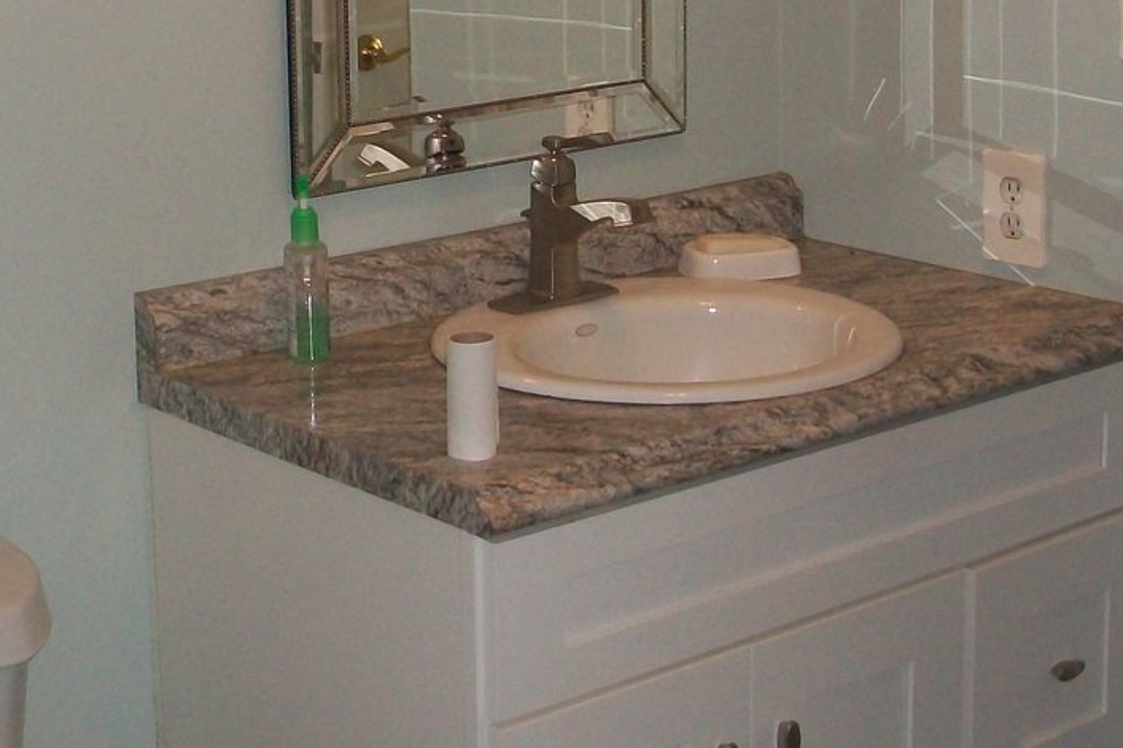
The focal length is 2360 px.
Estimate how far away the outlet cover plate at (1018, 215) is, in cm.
259.9
